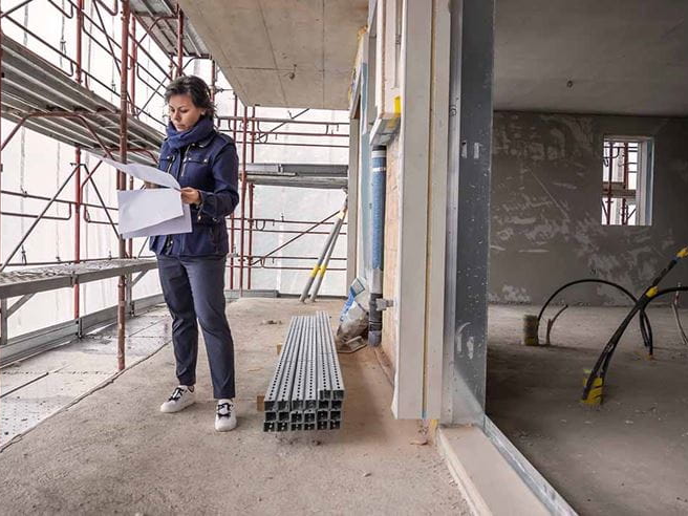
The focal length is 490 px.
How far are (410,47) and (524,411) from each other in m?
1.71

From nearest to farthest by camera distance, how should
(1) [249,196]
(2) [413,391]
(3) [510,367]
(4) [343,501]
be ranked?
(4) [343,501]
(2) [413,391]
(3) [510,367]
(1) [249,196]

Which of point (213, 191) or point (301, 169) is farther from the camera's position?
point (301, 169)

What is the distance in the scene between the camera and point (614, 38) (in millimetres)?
4447

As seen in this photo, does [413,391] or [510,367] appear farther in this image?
[510,367]

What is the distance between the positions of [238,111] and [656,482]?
31.7 feet

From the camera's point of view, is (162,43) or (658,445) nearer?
(658,445)

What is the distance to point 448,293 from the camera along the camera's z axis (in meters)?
1.76

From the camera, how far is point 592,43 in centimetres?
459

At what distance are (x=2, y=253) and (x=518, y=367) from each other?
474 centimetres

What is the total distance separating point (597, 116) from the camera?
703cm

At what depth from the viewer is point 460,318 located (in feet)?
5.74

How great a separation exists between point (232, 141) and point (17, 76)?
6.52 ft

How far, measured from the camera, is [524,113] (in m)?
7.04

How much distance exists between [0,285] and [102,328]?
13.9 ft

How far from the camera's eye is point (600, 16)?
13.1 feet

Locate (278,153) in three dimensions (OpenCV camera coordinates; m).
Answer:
(-1.35, -2.15, 10.08)

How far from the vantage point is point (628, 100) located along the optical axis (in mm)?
6339

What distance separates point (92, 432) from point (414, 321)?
4.19 ft

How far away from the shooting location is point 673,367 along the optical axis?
127 inches

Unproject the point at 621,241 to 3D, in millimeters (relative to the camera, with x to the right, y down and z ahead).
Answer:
(4029, -236, 7078)

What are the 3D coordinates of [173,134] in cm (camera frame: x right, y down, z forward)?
(-68, -49, 196)

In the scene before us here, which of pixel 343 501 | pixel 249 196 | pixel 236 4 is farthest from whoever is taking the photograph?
pixel 249 196
